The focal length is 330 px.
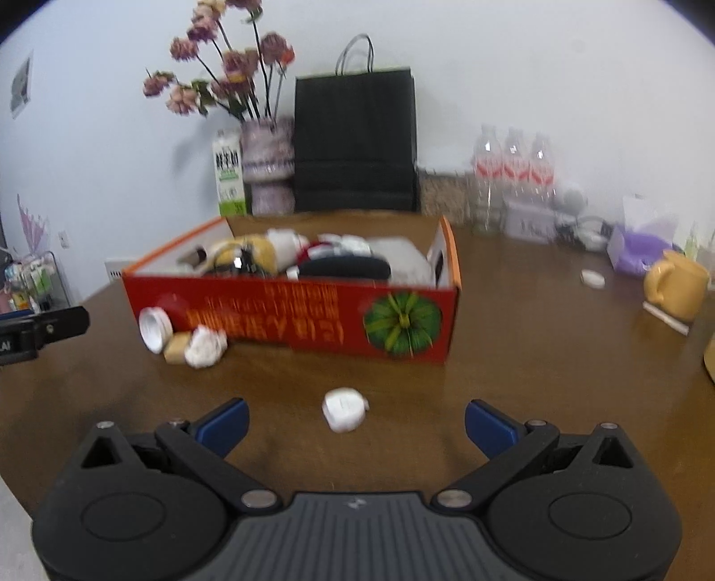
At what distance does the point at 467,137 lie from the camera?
63.1 cm

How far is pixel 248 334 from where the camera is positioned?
0.28 metres

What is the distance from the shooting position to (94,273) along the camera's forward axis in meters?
1.16

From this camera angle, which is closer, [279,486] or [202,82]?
[279,486]

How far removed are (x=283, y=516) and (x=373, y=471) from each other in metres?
0.15

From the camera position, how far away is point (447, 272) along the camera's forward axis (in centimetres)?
28.1

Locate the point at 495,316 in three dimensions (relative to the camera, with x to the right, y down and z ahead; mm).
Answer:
(147, -7, 336)

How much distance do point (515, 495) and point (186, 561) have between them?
6.0cm

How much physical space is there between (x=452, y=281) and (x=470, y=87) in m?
0.61

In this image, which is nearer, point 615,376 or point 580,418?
point 580,418

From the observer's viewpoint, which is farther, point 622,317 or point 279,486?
point 622,317

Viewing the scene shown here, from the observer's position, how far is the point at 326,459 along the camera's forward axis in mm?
193

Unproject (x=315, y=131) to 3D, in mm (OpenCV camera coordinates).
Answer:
(-90, -399, 609)

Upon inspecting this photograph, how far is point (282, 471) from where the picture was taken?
18.4cm

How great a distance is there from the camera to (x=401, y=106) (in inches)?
21.14

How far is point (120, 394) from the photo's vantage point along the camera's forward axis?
235 mm

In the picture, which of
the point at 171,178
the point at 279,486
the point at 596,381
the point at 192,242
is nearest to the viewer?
the point at 279,486

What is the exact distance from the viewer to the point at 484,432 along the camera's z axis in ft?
0.38

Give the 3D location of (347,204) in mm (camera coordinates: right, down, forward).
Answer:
(-23, -247, 667)

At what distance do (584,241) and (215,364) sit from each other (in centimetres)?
68.4

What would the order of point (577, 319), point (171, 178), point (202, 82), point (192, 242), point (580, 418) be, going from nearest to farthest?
point (580, 418) → point (577, 319) → point (192, 242) → point (202, 82) → point (171, 178)

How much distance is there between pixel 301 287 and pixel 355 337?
0.191 feet

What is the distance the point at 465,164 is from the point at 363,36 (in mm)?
388
